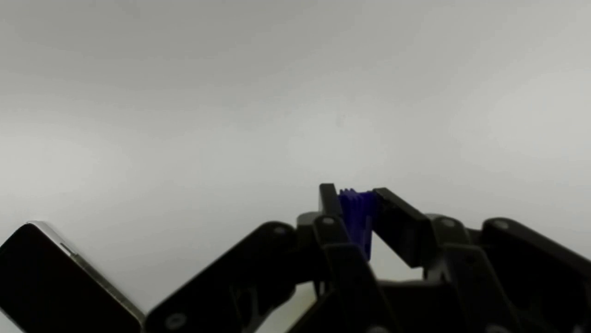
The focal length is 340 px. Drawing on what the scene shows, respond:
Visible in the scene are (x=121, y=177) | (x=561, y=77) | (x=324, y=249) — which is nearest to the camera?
(x=324, y=249)

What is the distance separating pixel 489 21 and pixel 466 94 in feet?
0.275

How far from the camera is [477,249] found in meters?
0.101

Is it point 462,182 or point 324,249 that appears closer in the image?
point 324,249

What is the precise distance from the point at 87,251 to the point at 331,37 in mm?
311

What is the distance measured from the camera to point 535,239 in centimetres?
11.3

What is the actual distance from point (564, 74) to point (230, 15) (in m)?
0.348

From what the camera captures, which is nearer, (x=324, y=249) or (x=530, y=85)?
(x=324, y=249)

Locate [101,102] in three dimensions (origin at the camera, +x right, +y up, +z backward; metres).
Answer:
(-0.190, 0.064, -0.329)

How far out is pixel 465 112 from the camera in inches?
13.41

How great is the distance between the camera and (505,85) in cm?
34.5

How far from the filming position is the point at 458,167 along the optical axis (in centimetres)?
33.3

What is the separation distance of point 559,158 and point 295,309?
0.297 meters

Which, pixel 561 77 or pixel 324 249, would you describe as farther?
pixel 561 77

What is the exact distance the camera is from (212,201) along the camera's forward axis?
321mm

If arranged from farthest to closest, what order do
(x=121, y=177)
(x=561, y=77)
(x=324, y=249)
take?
(x=561, y=77) > (x=121, y=177) > (x=324, y=249)

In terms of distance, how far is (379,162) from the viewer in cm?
33.2

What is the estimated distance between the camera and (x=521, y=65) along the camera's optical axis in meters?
0.348

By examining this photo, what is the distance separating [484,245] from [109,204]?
0.314m

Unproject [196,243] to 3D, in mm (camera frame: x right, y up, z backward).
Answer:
(-94, -70, -315)

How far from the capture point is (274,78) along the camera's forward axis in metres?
0.339

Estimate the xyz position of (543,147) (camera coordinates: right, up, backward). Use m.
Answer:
(0.245, 0.020, -0.338)

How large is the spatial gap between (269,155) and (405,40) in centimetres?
18.2
